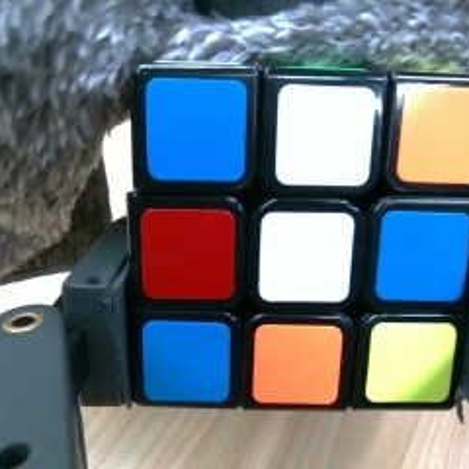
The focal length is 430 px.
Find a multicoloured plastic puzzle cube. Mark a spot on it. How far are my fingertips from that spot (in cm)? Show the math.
Where the fingertips would meet: pixel (274, 262), depth ~ 11.4 cm
Multicoloured plastic puzzle cube: pixel (311, 169), depth ~ 7.3 cm
Forward = object depth - fingertip depth = 7.3 - 11.4 = -4.1 cm
Right of the fingertips ~ 0.3 cm
Down from the fingertips ~ -1.9 cm
Straight-line distance = sqrt(forward**2 + right**2 + down**2) = sqrt((-4.1)**2 + 0.3**2 + (-1.9)**2) = 4.5 cm
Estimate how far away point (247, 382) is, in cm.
8.2
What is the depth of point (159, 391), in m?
0.083
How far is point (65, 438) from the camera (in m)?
0.048
